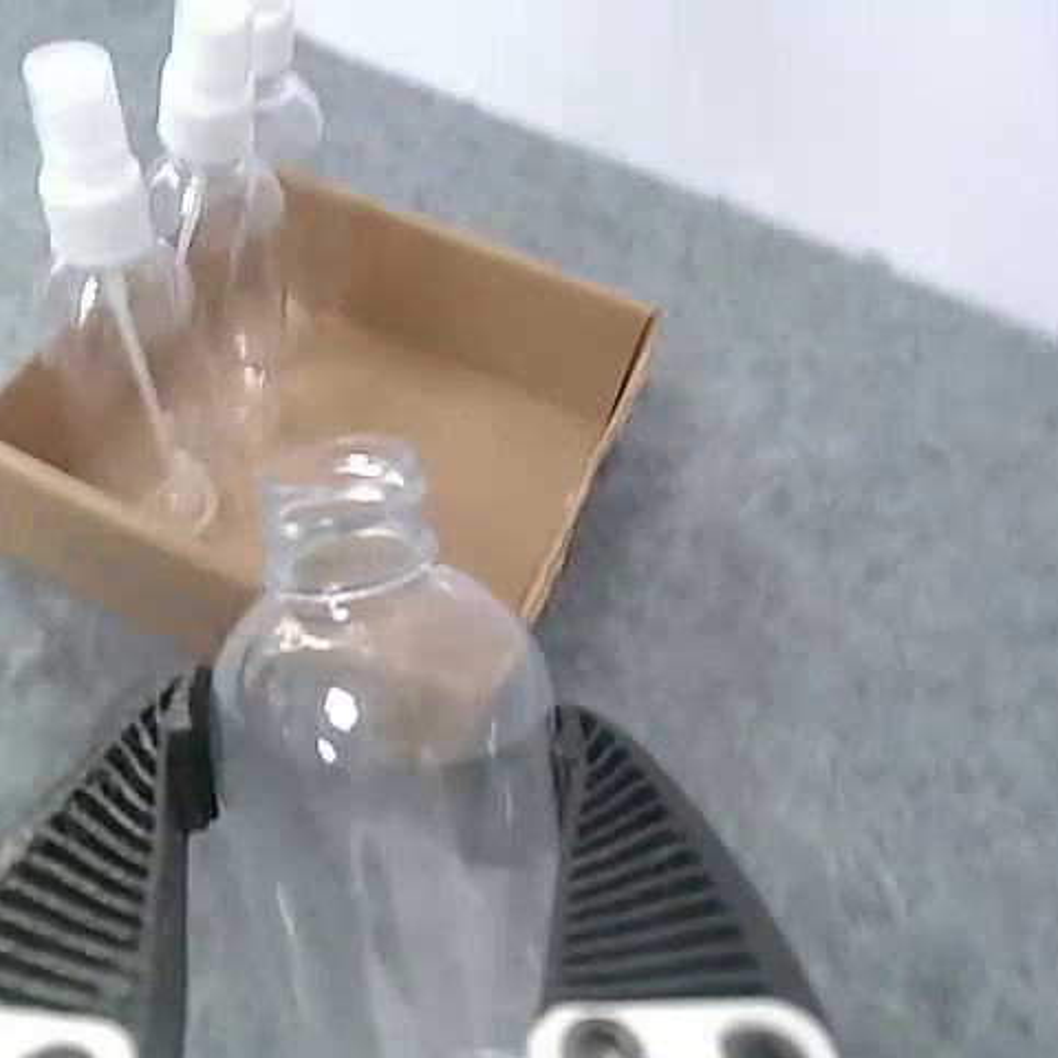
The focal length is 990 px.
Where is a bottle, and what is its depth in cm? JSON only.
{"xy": [373, 869], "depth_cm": 11.9}
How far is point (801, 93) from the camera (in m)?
0.40
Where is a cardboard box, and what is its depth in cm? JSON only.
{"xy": [446, 342], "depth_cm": 36.3}
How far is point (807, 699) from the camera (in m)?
0.30
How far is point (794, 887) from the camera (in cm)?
26.9
